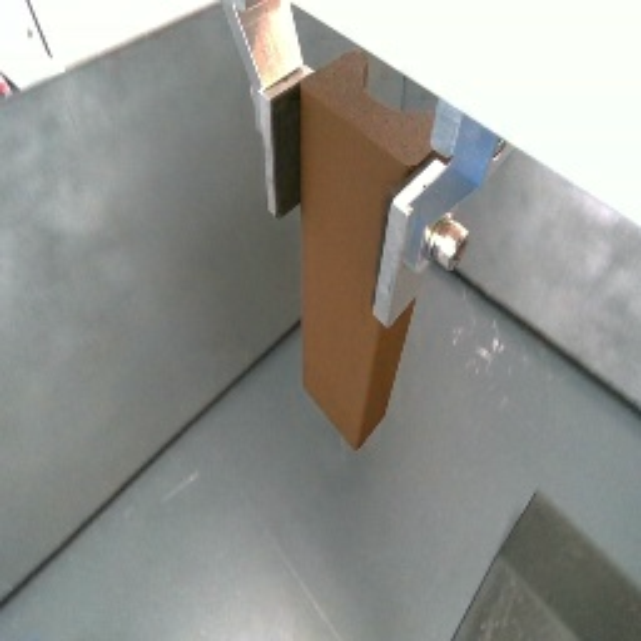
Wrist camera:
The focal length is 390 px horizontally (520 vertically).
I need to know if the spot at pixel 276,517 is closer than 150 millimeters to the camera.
No
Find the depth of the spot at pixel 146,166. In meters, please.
Approx. 0.293 meters
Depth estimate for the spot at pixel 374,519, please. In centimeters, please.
Approx. 27.6 centimeters
